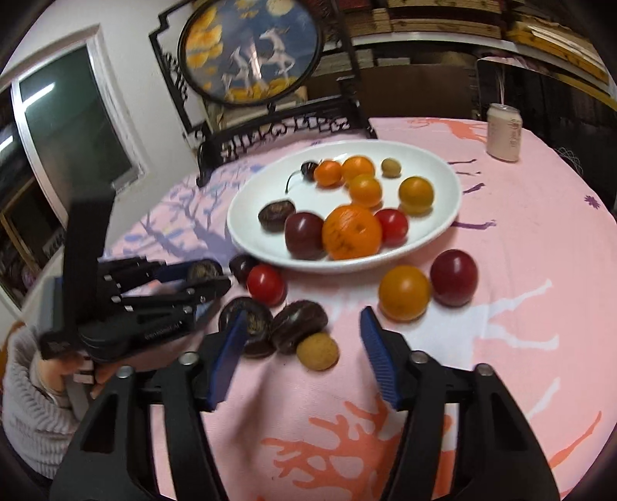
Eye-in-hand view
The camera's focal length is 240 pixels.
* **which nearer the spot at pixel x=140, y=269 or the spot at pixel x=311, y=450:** the spot at pixel x=311, y=450
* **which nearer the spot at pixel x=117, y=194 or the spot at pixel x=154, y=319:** the spot at pixel x=154, y=319
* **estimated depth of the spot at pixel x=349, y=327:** 16 cm
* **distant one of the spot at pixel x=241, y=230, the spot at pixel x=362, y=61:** the spot at pixel x=362, y=61
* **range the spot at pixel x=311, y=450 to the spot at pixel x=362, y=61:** 130 cm
